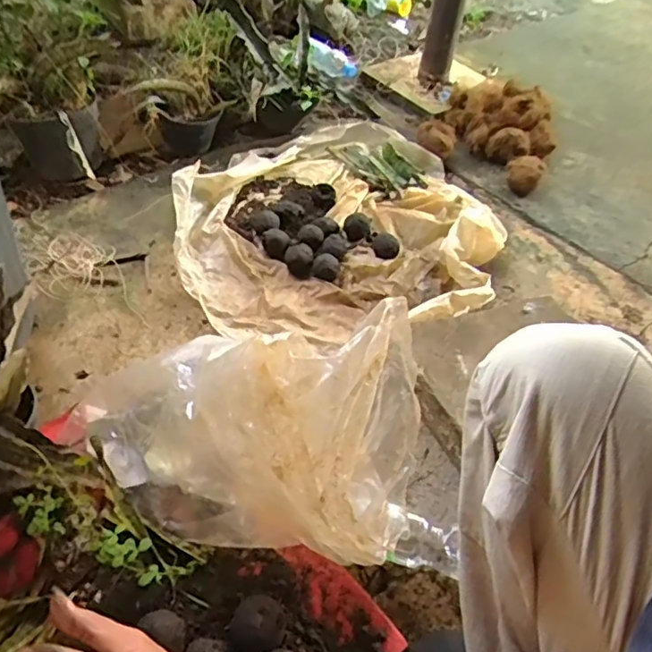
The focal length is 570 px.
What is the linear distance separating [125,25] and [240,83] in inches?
16.98

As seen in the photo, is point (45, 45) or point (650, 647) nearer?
point (650, 647)

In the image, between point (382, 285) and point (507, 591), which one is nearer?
point (507, 591)

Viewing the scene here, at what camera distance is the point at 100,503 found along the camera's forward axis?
2.359ft

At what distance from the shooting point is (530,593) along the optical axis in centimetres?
36.3

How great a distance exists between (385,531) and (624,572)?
32.5cm

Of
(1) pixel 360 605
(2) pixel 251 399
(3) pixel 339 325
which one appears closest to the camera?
(2) pixel 251 399

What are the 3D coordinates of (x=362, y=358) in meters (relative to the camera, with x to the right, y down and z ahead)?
(0.035, 0.031, 0.548)

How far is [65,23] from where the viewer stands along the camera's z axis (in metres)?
1.140

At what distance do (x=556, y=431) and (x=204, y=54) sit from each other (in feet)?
3.810

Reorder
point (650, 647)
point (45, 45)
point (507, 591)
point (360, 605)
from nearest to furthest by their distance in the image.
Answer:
point (650, 647)
point (507, 591)
point (360, 605)
point (45, 45)

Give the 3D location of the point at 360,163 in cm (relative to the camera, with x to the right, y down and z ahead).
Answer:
(8.0, -37.3, 130.2)

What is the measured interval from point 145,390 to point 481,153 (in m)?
1.009

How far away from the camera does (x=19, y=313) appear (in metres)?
0.729

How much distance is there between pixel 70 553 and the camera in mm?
676

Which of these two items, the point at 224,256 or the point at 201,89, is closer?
the point at 224,256

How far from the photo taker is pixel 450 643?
0.600m

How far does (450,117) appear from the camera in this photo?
1432 mm

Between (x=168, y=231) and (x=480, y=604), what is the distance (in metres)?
0.876

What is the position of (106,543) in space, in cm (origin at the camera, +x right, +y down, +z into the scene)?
(-23.7, 23.6, 61.2)

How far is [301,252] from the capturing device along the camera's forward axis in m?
1.033

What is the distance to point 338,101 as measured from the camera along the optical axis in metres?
1.406

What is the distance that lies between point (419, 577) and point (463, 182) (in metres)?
0.924
